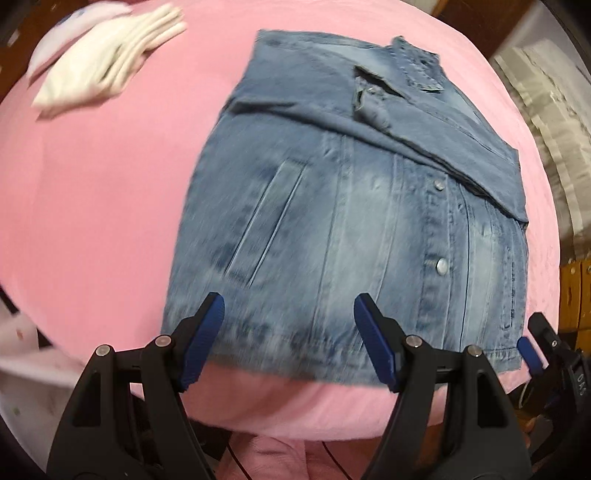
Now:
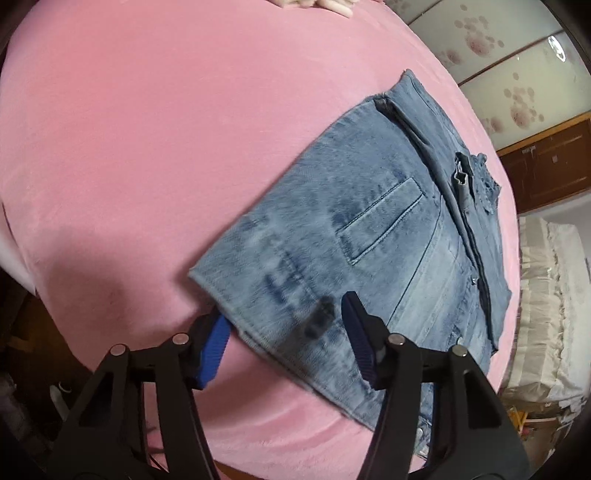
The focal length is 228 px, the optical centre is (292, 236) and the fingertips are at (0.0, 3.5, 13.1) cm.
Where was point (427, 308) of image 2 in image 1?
[369, 264]
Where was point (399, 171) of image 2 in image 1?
[267, 167]
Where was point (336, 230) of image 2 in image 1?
[223, 272]
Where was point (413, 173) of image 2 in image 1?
[286, 154]
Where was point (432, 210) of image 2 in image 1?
[328, 168]
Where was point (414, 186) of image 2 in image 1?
[290, 168]
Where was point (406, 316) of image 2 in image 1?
[339, 287]
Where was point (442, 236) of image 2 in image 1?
[355, 182]
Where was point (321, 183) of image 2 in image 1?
[190, 257]
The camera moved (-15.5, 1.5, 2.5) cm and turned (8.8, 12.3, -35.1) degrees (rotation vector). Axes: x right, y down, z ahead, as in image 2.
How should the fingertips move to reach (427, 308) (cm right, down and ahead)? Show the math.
Same point in image 1: (369, 264)
Lens distortion: too large to triangulate
Depth by eye ≈ 19.8 cm
Right of the camera ≈ 14.0 cm
Down from the camera ≈ 7.5 cm
From the fingertips = (right, down, depth) - fingertips = (14.0, 7.5, 19.8) - (0.0, 3.5, 13.1) = (14.0, 4.0, 6.7) cm
If I closed now, would that point be between the fingertips? no
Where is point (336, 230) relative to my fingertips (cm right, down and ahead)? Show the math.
Same point in image 1: (223, 272)
Lens distortion: small
Without the rotation = (223, 272) rotated by (-8.8, -12.3, 35.1) degrees = (145, 244)
Disparity in x = 145 - 336 = -191 px
Pixels from centre = 145 - 292 = -147 px
Depth = (focal length * move right - pixels from centre * move ahead) / disparity = (228 * (-15.5) - (-147) * 2.5) / (-191) = (-3534 - (-367.5)) / (-191) = -3166.5 / (-191) = 16.6 cm
Right of the camera = (x - centre x) * depth / focal length = (336 - 292) * 16.6 / 228 = 3.2 cm
Down from the camera = (y - centre y) * depth / focal length = (230 - 236) * 16.6 / 228 = -0.4 cm
From the fingertips = (right, down, depth) - fingertips = (3.2, -0.4, 16.6) - (0.0, 3.5, 13.1) = (3.2, -3.9, 3.5) cm
If I closed now, would that point be between the fingertips? no
